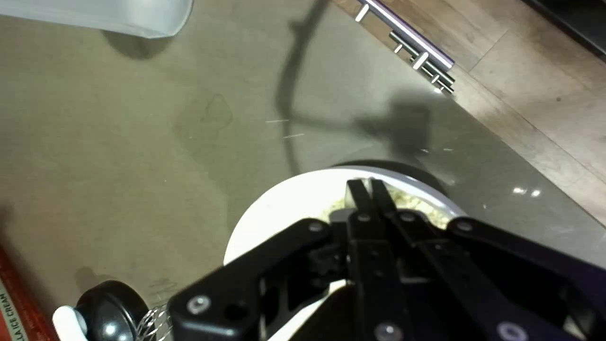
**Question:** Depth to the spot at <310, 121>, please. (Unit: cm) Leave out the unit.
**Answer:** 25.5

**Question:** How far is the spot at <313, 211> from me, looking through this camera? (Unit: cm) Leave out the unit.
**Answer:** 19.3

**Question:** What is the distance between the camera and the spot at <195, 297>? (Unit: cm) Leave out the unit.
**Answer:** 8.8

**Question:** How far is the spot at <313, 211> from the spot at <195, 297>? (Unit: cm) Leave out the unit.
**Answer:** 11.1

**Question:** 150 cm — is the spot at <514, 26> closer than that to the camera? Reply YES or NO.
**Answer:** YES

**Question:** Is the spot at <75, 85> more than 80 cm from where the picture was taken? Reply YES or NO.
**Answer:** NO

